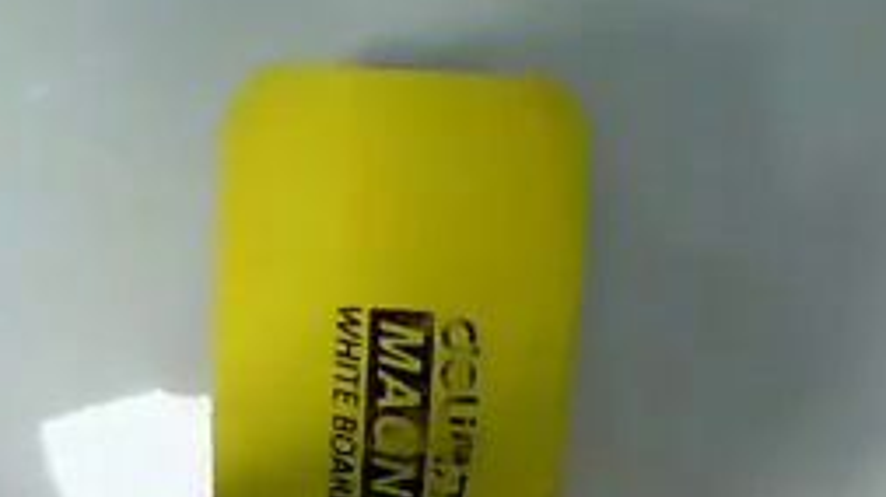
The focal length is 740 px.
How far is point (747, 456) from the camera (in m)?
0.124
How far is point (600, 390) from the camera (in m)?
0.126
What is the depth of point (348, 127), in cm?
9.1
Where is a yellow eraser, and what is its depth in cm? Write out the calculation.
Position in the image: (400, 208)
Opposite edges: (213, 414), (560, 428)
Apparent size = √((560 - 213)² + (428 - 414)²) = 347 px
Real size ≈ 4.4 cm
Distance = focal length · real size / apparent size = 740 · 4.4 / 347 = 9.4 cm
